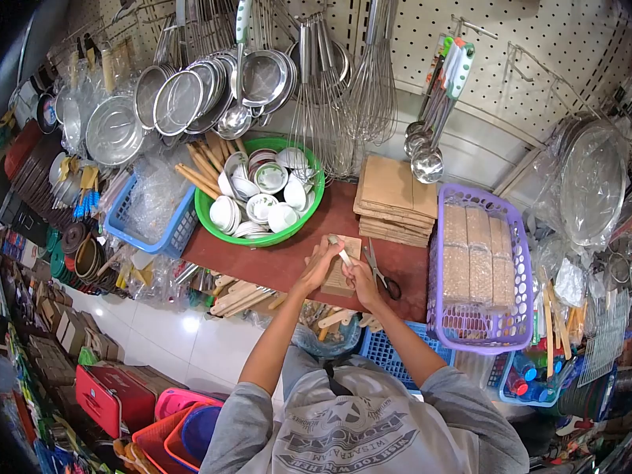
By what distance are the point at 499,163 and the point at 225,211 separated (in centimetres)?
78.3

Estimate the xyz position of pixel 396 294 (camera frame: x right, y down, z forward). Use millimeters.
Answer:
(212, 152, 609)

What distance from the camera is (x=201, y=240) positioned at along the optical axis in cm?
68.0

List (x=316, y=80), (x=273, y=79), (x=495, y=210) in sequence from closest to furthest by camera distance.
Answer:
(x=273, y=79) < (x=316, y=80) < (x=495, y=210)

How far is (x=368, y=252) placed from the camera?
665 mm

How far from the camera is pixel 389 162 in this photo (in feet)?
2.04

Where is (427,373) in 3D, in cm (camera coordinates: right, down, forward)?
(21.2, 26.5, 37.8)

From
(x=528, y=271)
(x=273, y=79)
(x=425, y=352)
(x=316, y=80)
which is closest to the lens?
(x=273, y=79)

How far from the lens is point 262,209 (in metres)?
0.64

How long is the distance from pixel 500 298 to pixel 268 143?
800mm

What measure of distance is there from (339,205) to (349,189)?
0.08 meters

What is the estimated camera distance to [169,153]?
2.153 feet

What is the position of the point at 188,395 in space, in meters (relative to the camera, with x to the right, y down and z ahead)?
(-0.672, 0.812, 0.928)

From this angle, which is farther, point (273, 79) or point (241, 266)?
point (241, 266)

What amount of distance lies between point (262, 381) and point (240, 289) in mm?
660

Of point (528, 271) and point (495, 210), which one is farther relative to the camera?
point (495, 210)

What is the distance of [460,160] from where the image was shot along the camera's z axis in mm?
604

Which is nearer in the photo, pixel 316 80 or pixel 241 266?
pixel 316 80

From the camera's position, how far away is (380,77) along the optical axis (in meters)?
0.39

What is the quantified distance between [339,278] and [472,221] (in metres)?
0.43

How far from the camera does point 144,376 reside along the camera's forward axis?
101.3 centimetres

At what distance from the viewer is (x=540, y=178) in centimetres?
36.1

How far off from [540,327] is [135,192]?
1.38 metres
